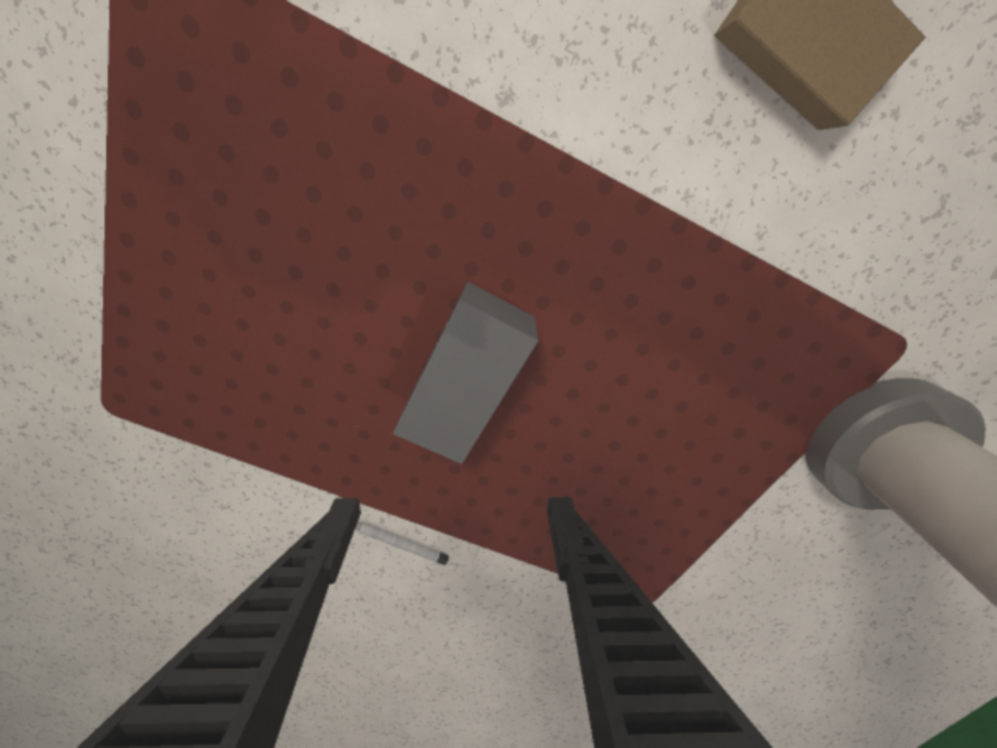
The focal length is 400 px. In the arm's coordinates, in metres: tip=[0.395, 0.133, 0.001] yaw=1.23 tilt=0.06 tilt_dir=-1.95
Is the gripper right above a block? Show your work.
Block: at (468, 373)
Where the gripper would land: (476, 381)
Error right in the picture ≈ -0.004 m
Error up in the picture ≈ 0.005 m
Picture right, in the arm's axes = (cos(yaw), sin(yaw)) = (cos(1.23), sin(1.23)) = (0.334, 0.942)
Picture up, in the arm's axes = (-sin(yaw), cos(yaw)) = (-0.942, 0.334)
Move = error right · picture right + error up · picture up = -0.004 · (0.334, 0.942) + 0.005 · (-0.942, 0.334) = (-0.006, -0.002) m
New position = tip + move = (0.395, 0.133) + (-0.006, -0.002) = (0.389, 0.131) m
Distance to move = √((-0.006)² + (-0.002)²) = 0.006 m
Lined up (within 0.02 m)? 0.006 < 0.02, so yes
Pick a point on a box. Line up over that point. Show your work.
Box: at (821, 52)
Where the gripper would land: (476, 381)
Error right in the picture ≈ 0.142 m
Error up in the picture ≈ 0.148 m
Picture right, in the arm's axes = (cos(yaw), sin(yaw)) = (cos(1.23), sin(1.23)) = (0.334, 0.942)
Picture up, in the arm's axes = (-sin(yaw), cos(yaw)) = (-0.942, 0.334)
Move = error right · picture right + error up · picture up = 0.142 · (0.334, 0.942) + 0.148 · (-0.942, 0.334) = (-0.092, 0.183) m
New position = tip + move = (0.395, 0.133) + (-0.092, 0.183) = (0.303, 0.316) m
Distance to move = √((-0.092)² + 0.183²) = 0.205 m
Lined up to begin with (within 0.02 m)? 0.205 ≥ 0.02, so no
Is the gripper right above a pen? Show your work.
Pen: at (402, 543)
Where the gripper would land: (476, 381)
Error right in the picture ≈ -0.062 m
Error up in the picture ≈ -0.163 m
Picture right, in the arm's axes = (cos(yaw), sin(yaw)) = (cos(1.23), sin(1.23)) = (0.334, 0.942)
Picture up, in the arm's axes = (-sin(yaw), cos(yaw)) = (-0.942, 0.334)
Move = error right · picture right + error up · picture up = -0.062 · (0.334, 0.942) + (-0.163) · (-0.942, 0.334) = (0.133, -0.113) m
New position = tip + move = (0.395, 0.133) + (0.133, -0.113) = (0.528, 0.020) m
Distance to move = √(0.133² + (-0.113)²) = 0.175 m
Lined up (within 0.02 m)? 0.175 ≥ 0.02, so no
